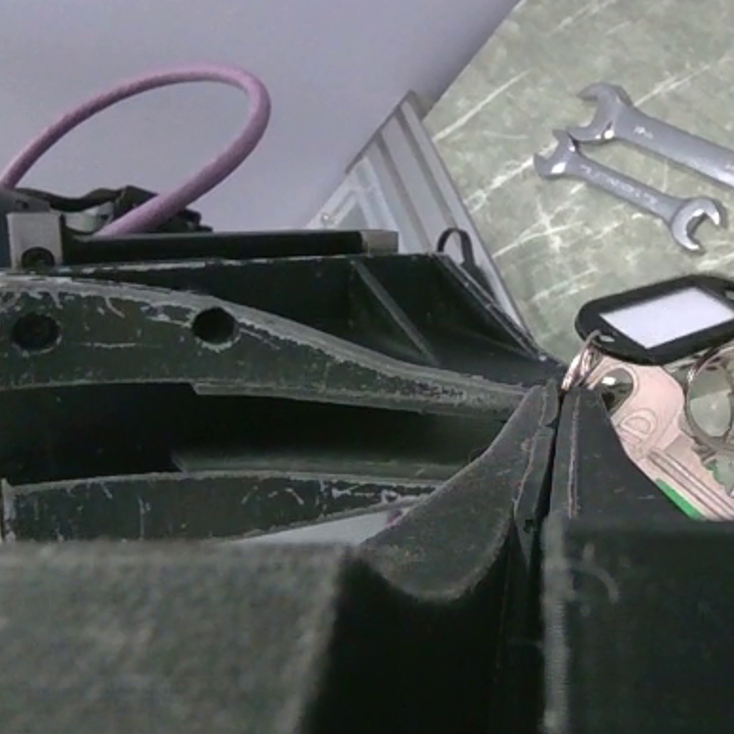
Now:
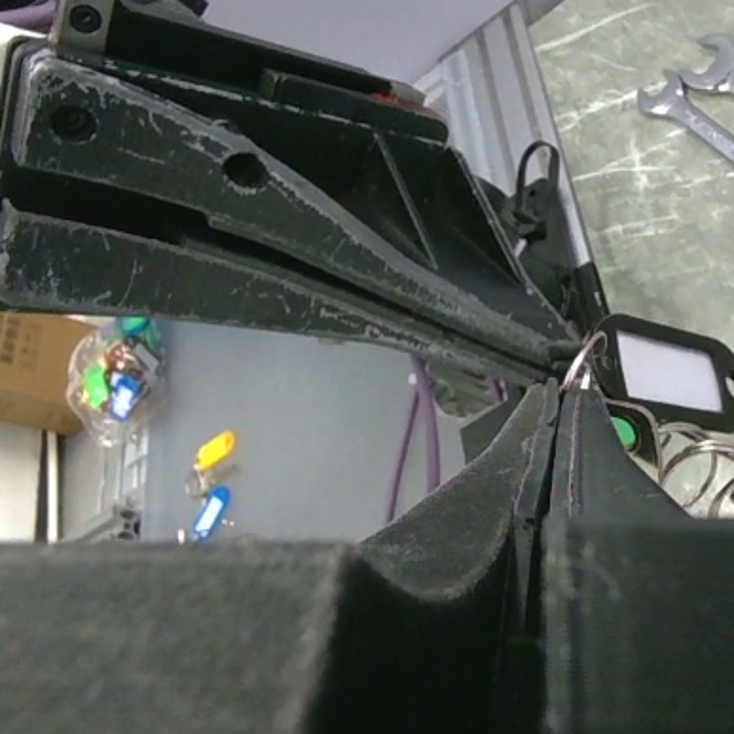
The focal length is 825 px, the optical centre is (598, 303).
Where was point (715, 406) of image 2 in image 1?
moved
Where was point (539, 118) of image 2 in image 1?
[450, 205]
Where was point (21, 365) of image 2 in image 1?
hidden
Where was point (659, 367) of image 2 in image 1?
moved
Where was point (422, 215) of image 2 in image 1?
moved
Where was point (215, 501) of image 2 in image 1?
hidden
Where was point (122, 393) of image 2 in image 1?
hidden
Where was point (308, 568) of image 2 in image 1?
on the gripper
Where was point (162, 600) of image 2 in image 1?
on the gripper
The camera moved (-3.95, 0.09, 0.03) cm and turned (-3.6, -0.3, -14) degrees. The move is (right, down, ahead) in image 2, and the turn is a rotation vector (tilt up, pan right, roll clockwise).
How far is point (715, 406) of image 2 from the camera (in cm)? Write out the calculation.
Same point in image 1: it moved, so can't triangulate
Depth by eye ≈ 16.5 cm
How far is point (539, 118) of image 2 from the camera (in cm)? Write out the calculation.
Same point in image 1: (450, 205)
Lens distortion: small
With the camera's turn undone = (450, 205) rotated by (3.6, 0.3, 14) degrees = (488, 120)
Shift in x = 488 - 539 = -51 px
Pixels from centre = 488 - 598 = -110 px
Depth = (focal length × move right - pixels from centre × move ahead) / shift = (825 × (-3.95) - (-110) × 0.03) / (-51) = (-3258.75 - (-3.3)) / (-51) = -3255.45 / (-51) = 63.8 cm
